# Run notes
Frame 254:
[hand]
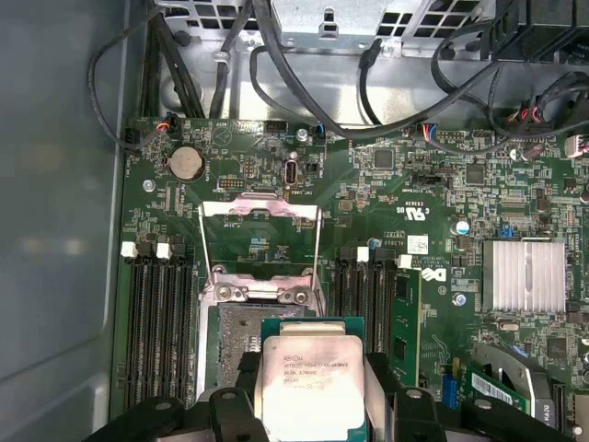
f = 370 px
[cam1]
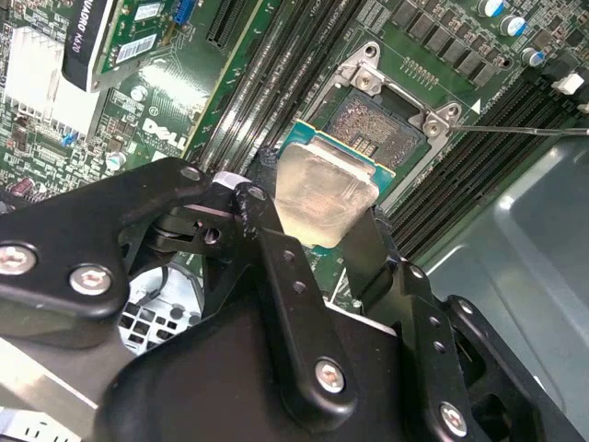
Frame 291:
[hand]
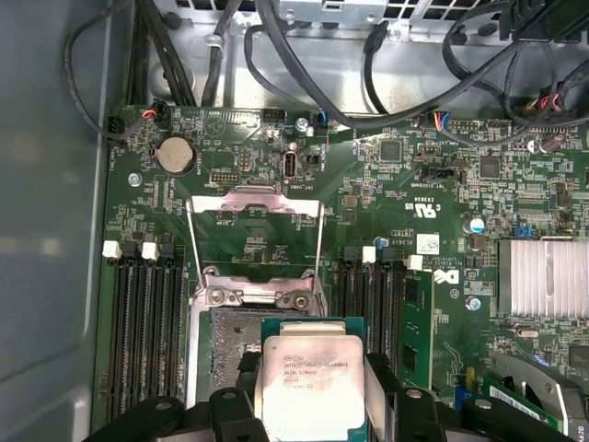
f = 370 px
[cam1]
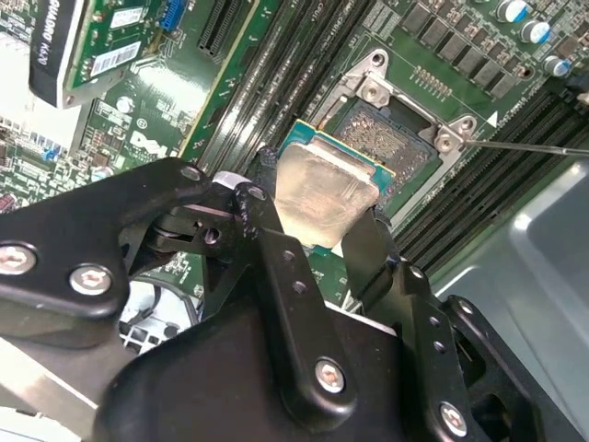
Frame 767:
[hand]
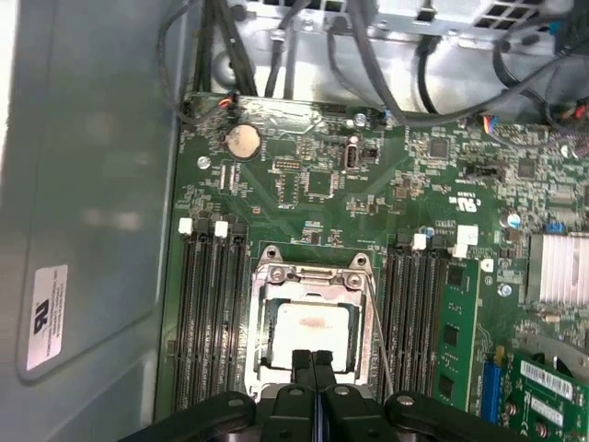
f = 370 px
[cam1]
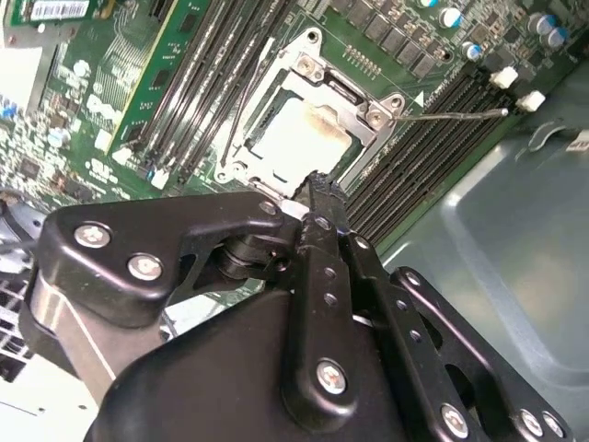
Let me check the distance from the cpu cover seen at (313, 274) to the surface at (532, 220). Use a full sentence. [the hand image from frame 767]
The surface at (532, 220) lies at a distance from the cpu cover seen at (313, 274) of about 14.5 centimetres.
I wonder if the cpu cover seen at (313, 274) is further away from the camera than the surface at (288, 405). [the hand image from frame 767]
yes
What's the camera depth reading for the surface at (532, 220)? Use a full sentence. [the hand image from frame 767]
The distance from the camera to the surface at (532, 220) is 23.1 centimetres.
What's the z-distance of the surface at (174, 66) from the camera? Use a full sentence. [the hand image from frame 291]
From the lens, the surface at (174, 66) is about 22.2 centimetres away.
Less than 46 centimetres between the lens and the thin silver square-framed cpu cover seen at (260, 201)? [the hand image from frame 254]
yes
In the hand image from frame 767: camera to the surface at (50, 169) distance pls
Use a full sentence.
The estimated depth of the surface at (50, 169) from the camera is 10.9 centimetres.
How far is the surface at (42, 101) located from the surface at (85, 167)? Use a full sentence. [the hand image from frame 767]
Measured in 3D, the distance from the surface at (42, 101) to the surface at (85, 167) is 2.9 centimetres.
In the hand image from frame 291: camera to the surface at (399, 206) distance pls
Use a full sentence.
Measured from the camera, the surface at (399, 206) is 20.9 centimetres away.
